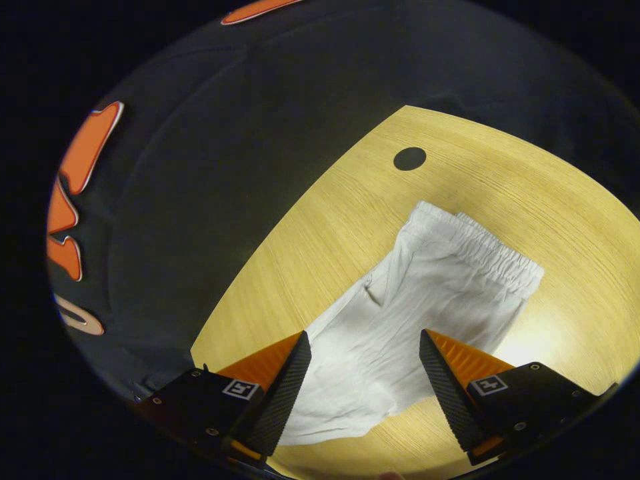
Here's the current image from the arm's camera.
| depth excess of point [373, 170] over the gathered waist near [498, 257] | 18.6 centimetres |
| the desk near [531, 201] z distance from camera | 15.8 centimetres |
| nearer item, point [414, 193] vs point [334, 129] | point [414, 193] |
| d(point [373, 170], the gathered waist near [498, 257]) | 25.9 centimetres |
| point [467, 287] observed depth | 17.1 centimetres |
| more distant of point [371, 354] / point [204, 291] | point [204, 291] |
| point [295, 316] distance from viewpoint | 32.2 centimetres |
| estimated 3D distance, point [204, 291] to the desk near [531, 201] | 67.6 centimetres |
